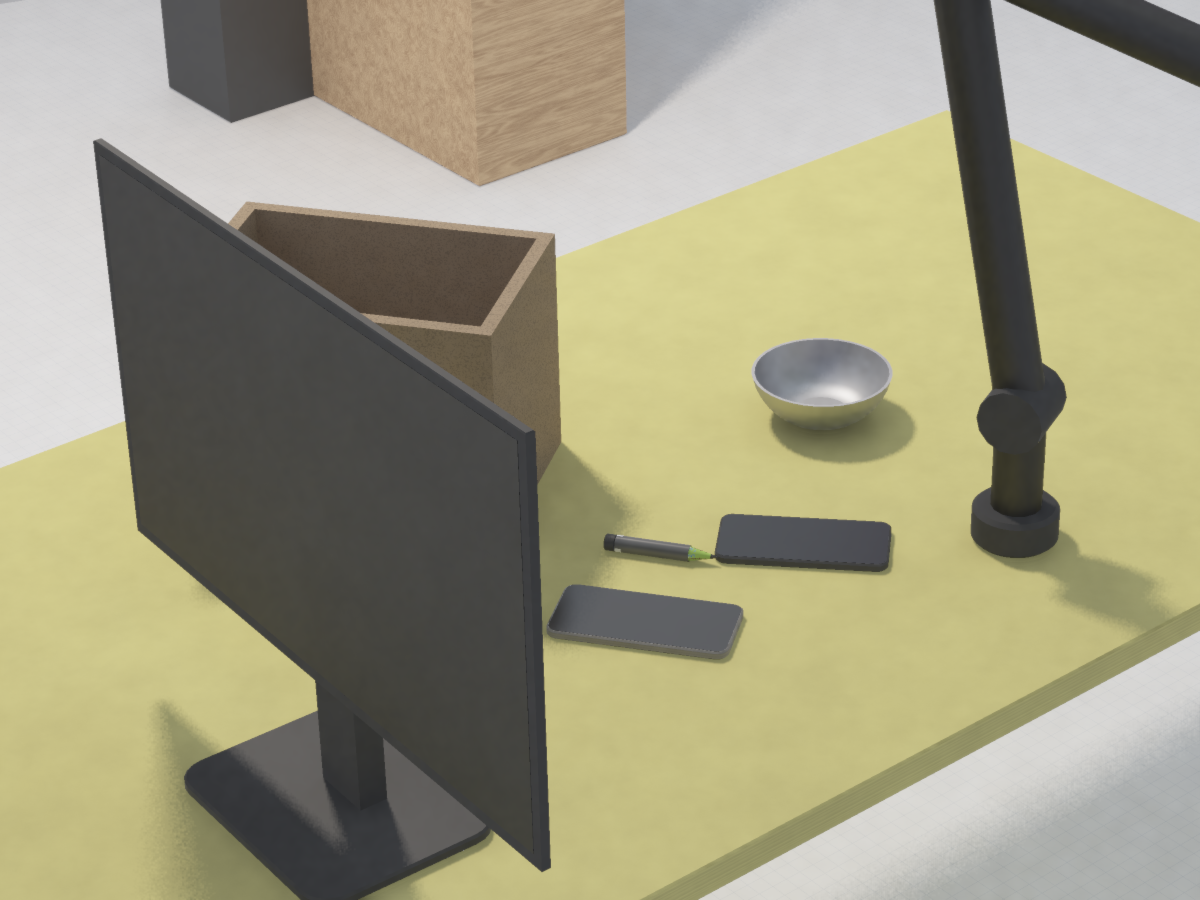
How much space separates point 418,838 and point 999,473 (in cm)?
65.2

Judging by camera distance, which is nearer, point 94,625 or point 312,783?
point 312,783

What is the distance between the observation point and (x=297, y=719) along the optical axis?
2494 mm

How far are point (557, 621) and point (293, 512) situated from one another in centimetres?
39.3

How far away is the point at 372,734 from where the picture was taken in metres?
2.36

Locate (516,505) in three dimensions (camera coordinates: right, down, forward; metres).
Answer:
(-0.055, 0.036, 2.003)

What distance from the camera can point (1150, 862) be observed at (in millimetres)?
3530

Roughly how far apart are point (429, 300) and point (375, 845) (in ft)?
2.16

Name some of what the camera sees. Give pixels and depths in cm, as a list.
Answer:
- phone [803, 542]: 271.4 cm
- marker [654, 548]: 270.4 cm

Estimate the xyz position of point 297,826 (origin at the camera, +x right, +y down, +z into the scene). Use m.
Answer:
(-0.235, 0.293, 2.371)

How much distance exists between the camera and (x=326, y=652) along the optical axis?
2.32 meters

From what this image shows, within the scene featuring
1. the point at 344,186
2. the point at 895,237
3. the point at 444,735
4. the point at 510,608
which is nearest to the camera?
the point at 510,608

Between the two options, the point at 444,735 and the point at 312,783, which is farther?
the point at 312,783

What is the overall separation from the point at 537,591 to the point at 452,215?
3.04 m

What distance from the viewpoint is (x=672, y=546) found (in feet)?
8.86

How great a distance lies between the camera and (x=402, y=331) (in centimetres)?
263.5

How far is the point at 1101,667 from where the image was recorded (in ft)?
8.44

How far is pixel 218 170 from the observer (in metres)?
5.19
